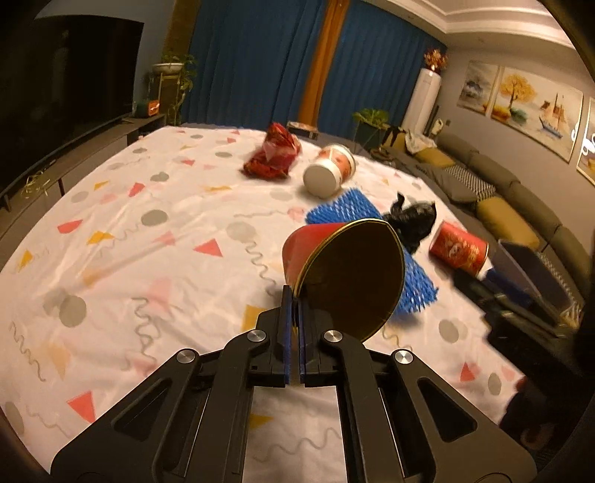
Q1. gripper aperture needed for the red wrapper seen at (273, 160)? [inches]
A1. 2.1 inches

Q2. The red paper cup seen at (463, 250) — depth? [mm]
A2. 249 millimeters

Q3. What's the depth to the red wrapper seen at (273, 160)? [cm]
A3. 33.1 centimeters

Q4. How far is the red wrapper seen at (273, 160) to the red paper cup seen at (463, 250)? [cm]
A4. 30.9 centimeters

